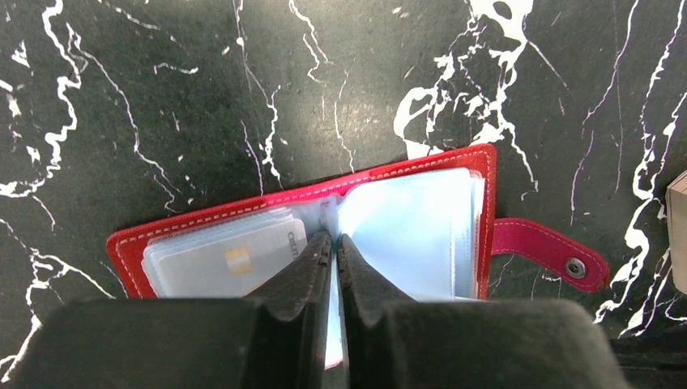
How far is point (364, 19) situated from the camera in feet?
0.390

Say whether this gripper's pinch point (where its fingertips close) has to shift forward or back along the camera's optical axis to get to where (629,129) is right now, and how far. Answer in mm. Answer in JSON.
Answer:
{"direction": "forward", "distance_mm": 24}

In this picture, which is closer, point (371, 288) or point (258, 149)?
point (371, 288)

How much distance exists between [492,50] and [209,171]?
11.8 cm

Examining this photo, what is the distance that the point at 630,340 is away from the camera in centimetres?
26.9

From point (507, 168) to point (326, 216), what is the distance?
0.292 ft

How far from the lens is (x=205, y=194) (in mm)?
130

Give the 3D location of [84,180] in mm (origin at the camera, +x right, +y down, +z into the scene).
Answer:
(-85, -6, 117)

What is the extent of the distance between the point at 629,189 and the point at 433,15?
0.515 feet

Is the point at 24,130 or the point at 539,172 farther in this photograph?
the point at 539,172

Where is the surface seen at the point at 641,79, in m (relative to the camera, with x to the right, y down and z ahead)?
(0.142, -0.055, 0.161)

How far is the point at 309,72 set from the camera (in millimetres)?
122

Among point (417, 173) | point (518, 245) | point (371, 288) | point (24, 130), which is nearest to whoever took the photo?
point (371, 288)

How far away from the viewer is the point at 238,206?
0.134 meters

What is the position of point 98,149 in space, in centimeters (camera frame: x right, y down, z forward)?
(-7.9, -1.6, 11.4)

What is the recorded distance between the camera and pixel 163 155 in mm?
120

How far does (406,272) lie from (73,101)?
0.139 metres

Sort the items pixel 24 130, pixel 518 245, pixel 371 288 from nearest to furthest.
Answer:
pixel 371 288 → pixel 24 130 → pixel 518 245

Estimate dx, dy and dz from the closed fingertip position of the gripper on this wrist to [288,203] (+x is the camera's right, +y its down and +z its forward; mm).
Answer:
(-17, -15, -11)

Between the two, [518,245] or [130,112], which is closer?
[130,112]

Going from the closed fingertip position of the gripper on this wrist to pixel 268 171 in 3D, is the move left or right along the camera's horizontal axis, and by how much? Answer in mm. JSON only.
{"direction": "left", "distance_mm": 24}

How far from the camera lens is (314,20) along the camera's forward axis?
11.5 cm

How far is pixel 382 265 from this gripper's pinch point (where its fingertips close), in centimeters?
2.6

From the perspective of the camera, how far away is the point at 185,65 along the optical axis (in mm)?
111

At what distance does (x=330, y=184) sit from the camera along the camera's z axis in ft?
0.459
